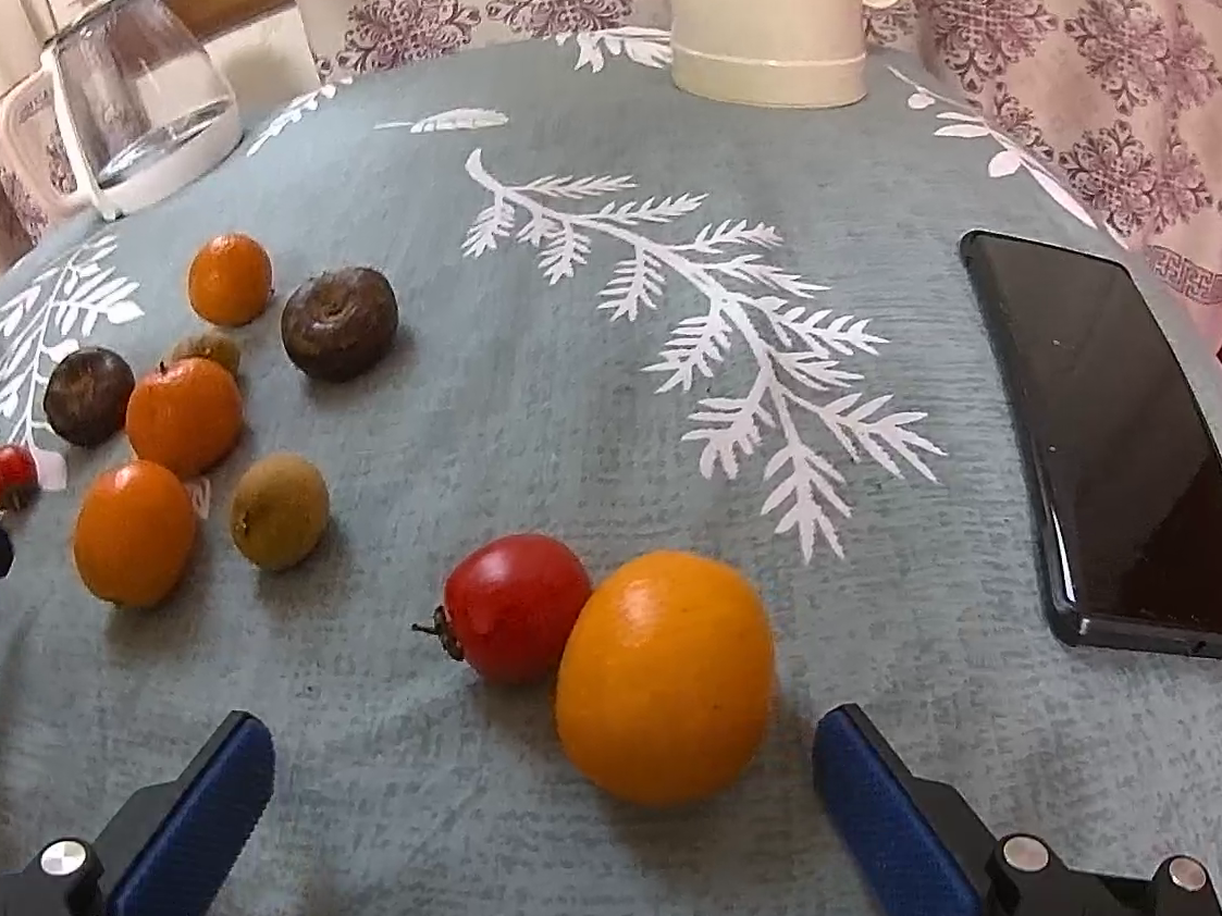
Question: Reading the photo right to left like a line of Arabic text, do you come to the kettle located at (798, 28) before or after the photo's centre?
Answer: Before

Question: In a Ken Burns effect going from the kettle to the fruit located at (514, 597), does the view drift right or left?
Answer: Left

